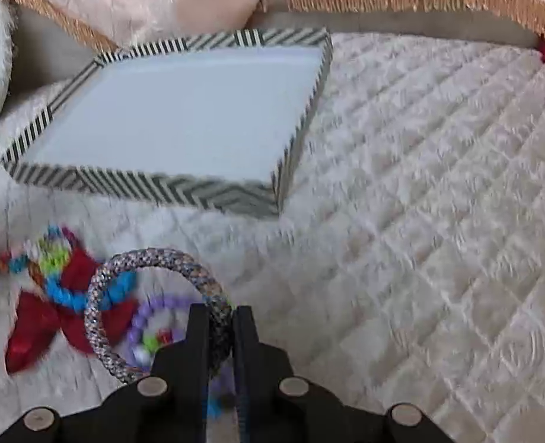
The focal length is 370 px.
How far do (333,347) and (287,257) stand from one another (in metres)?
0.067

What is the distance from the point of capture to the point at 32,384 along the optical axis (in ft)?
0.631

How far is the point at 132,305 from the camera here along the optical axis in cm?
21.0

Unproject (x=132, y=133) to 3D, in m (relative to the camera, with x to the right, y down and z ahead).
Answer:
(-0.144, -0.093, 0.351)

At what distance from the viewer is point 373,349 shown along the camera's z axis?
0.605 feet

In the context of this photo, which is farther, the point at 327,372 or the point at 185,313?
the point at 185,313

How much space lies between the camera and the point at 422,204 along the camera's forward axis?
23.8 centimetres

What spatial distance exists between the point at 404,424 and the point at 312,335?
0.132 metres

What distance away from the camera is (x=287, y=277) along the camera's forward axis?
223 mm

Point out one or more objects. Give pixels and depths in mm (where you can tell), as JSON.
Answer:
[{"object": "purple bead bracelet", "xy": [154, 321]}, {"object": "quilted bed", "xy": [468, 232], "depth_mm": 216}, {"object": "red bow", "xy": [32, 332], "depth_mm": 202}, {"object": "white-bottomed striped tray", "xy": [142, 188], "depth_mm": 268}, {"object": "sparkly beaded bracelet ring", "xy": [112, 286]}]

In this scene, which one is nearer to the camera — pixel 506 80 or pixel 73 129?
pixel 506 80

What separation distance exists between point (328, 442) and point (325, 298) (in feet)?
0.492

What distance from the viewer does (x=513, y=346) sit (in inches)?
6.51

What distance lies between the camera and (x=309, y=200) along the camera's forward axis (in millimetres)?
258

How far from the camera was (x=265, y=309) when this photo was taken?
212 mm

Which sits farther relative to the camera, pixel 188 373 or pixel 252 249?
pixel 252 249

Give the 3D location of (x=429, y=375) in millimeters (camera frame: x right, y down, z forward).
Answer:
(86, 80, 169)

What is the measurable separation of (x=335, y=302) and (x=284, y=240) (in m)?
0.056
